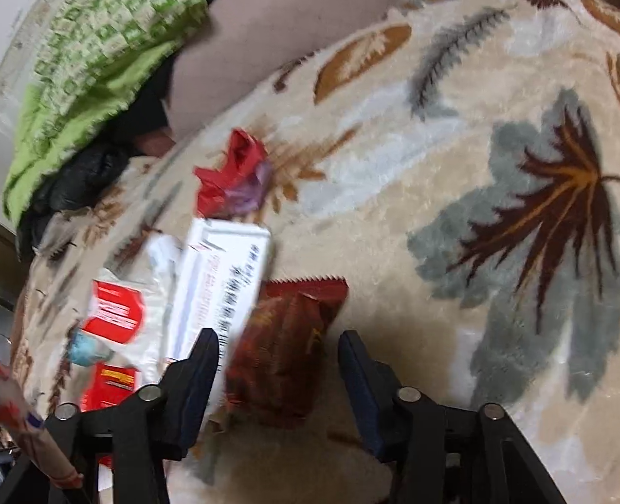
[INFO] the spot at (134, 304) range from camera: 0.166 m
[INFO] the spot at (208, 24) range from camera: 0.351 m
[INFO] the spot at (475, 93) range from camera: 0.162 m
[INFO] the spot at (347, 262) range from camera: 0.150 m
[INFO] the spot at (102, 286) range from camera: 0.174 m
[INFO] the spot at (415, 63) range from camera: 0.217 m
